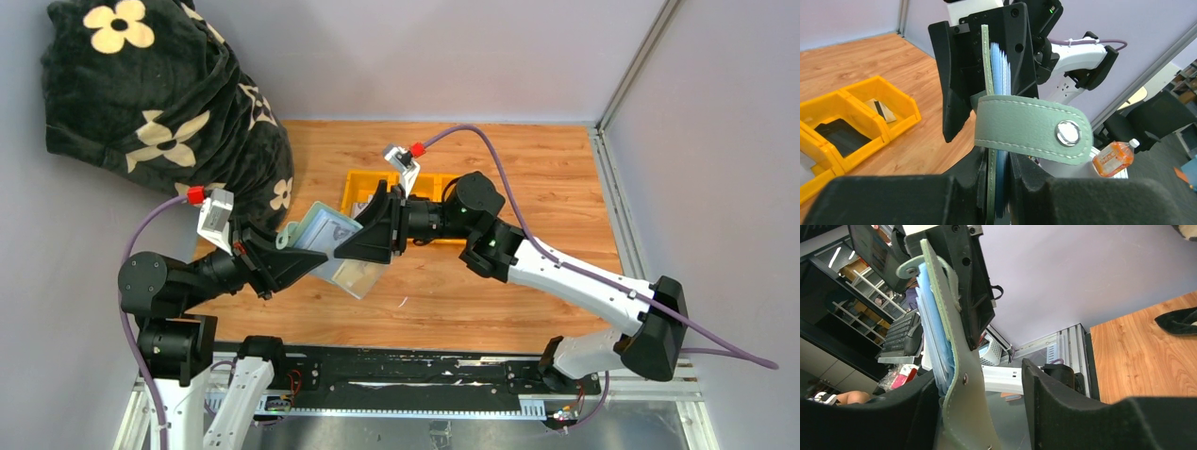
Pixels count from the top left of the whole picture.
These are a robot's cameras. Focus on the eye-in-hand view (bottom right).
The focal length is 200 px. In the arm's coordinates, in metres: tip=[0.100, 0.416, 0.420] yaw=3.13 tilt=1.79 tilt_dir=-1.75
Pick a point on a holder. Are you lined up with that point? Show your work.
Holder: pixel (961, 379)
Where the gripper would land if it went straight down: (988, 362)
Error right in the picture ≈ 0.000 m
Error up in the picture ≈ -0.034 m
Picture right, in the arm's axes = (cos(yaw), sin(yaw)) = (cos(3.13), sin(3.13)) = (-1.000, 0.012)
Picture up, in the arm's axes = (-sin(yaw), cos(yaw)) = (-0.012, -1.000)
Move = error right × picture right + error up × picture up = 0.000 × (-1.000, 0.012) + (-0.034) × (-0.012, -1.000) = (0.000, 0.034) m
Target = tip + move = (0.100, 0.416) + (0.000, 0.034) = (0.100, 0.450) m
Distance to move = √(0.000² + 0.034²) = 0.034 m
Lined up (within 0.02 m)? 0.034 ≥ 0.02, so no
